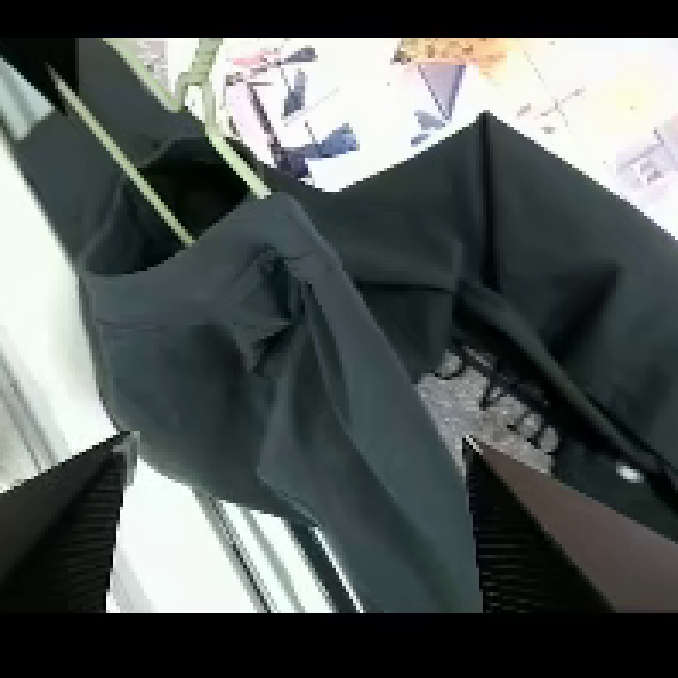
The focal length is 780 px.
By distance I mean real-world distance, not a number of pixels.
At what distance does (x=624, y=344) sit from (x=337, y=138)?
0.753 feet

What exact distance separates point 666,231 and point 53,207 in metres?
0.416

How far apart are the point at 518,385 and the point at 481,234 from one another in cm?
10.2

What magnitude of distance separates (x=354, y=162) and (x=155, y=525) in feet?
0.925

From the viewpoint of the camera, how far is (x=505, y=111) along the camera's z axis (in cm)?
52.8

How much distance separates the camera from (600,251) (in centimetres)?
50.0

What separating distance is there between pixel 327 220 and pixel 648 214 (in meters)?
0.202

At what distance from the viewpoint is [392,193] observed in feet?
1.748

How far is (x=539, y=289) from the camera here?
508mm

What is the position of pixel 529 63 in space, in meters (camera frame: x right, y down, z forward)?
(0.123, -0.180, 0.530)

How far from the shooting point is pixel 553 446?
0.522 metres

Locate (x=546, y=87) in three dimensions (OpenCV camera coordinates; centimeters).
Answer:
(13.4, -16.3, 52.7)

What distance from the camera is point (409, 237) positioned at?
518mm

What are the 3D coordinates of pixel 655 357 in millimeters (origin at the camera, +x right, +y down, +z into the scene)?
(191, 12, 487)

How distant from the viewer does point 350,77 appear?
542 millimetres

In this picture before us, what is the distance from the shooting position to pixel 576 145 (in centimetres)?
52.1

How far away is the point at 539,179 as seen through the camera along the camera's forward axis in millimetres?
517

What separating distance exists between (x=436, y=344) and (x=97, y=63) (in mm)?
319
